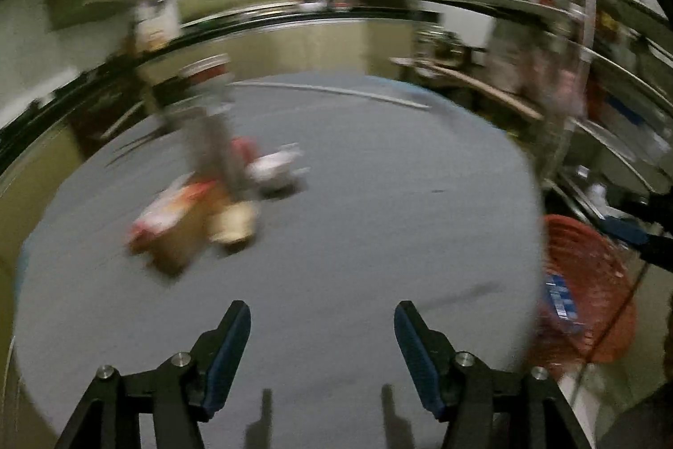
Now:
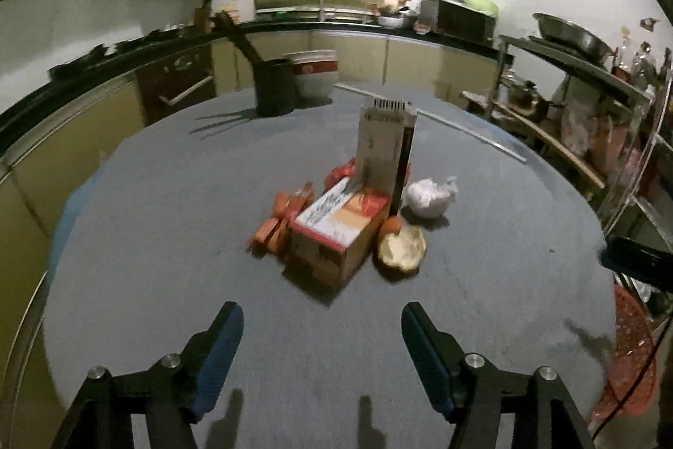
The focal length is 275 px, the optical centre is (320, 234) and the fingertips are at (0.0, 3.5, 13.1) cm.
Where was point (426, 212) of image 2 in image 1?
[267, 185]
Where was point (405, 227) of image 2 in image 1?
[239, 203]
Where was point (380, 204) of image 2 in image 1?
[204, 189]
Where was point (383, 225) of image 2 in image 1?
[212, 207]
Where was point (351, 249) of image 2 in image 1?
[173, 234]
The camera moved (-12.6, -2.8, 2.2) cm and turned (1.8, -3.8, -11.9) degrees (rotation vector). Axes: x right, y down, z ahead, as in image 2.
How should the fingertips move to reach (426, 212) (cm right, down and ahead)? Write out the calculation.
Match in image 1: (267, 185)
Lens distortion: small
Without the rotation = (267, 185) rotated by (-1.8, 3.8, 11.9) degrees = (296, 186)
Disparity in x = 296 - 426 = -130 px
Pixels from centre = 296 - 320 = -24 px
Depth = (focal length * move right - pixels from centre * move ahead) / disparity = (275 * (-12.6) - (-24) * 2.2) / (-130) = (-3465 - (-52.8)) / (-130) = -3412.2 / (-130) = 26.2 cm
Right of the camera: about 10.6 cm
Down from the camera: about -2.2 cm
From the fingertips = (right, down, depth) - fingertips = (10.6, -2.2, 26.2) - (0.0, 3.5, 13.1) = (10.6, -5.7, 13.1) cm
Between the fingers? no
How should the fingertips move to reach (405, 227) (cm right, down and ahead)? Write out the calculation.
Match in image 1: (239, 203)
Lens distortion: small
Without the rotation = (239, 203) rotated by (-1.8, 3.8, 11.9) degrees = (266, 198)
Disparity in x = 266 - 405 = -139 px
Pixels from centre = 266 - 320 = -54 px
Depth = (focal length * move right - pixels from centre * move ahead) / disparity = (275 * (-12.6) - (-54) * 2.2) / (-139) = (-3465 - (-118.8)) / (-139) = -3346.2 / (-139) = 24.1 cm
Right of the camera: about 7.6 cm
Down from the camera: about -0.6 cm
From the fingertips = (right, down, depth) - fingertips = (7.6, -0.6, 24.1) - (0.0, 3.5, 13.1) = (7.6, -4.1, 11.0) cm
Between the fingers? no
